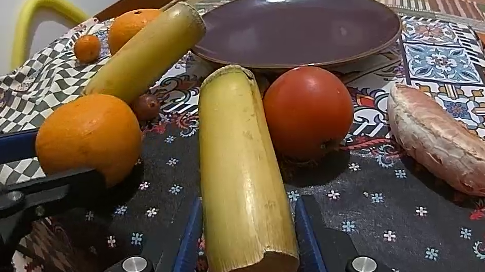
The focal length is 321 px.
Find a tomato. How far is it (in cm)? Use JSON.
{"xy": [310, 111], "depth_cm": 15.4}
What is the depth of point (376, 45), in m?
0.221
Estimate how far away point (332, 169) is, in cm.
16.7
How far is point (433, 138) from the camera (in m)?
0.143
